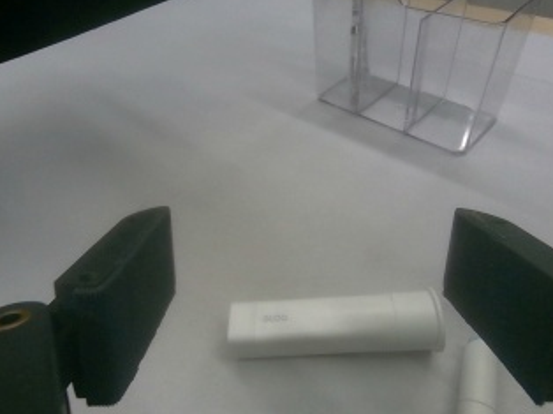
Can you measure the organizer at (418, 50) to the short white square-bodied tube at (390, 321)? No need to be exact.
6 inches.

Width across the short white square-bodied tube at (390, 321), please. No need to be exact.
1 inch.

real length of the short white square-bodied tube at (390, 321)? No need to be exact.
3 inches.

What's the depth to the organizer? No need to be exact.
9 inches.

